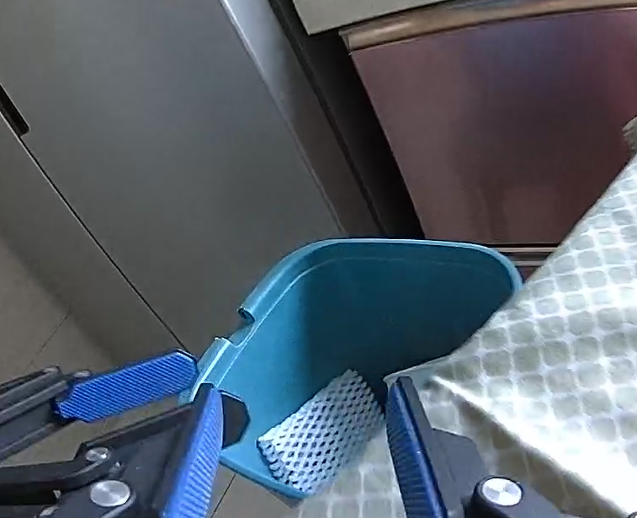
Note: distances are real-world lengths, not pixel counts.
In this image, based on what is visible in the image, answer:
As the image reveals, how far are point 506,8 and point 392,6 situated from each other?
115 millimetres

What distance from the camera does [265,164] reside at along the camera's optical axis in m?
0.578

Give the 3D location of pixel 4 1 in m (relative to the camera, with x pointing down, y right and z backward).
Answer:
(-0.349, -0.416, -0.534)

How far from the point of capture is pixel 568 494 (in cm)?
13.9

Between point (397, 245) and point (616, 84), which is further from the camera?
point (616, 84)

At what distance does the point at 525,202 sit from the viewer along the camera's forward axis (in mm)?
578

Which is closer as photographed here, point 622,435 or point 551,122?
point 622,435

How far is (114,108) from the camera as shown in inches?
23.86

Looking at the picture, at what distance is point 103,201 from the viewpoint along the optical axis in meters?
0.783

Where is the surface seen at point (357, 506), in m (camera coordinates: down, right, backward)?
(0.089, 0.014, -0.171)

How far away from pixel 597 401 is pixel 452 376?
6.0 cm

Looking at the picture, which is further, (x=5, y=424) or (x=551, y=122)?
(x=551, y=122)

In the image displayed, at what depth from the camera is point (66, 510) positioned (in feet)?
0.226

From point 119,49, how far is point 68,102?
0.524ft

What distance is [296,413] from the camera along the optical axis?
401 mm

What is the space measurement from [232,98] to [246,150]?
2.69 inches

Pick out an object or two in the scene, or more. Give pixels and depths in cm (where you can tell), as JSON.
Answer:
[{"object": "foam net", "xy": [324, 429]}, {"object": "bin", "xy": [383, 294], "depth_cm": 39.1}]

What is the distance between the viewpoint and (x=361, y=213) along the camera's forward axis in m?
0.636
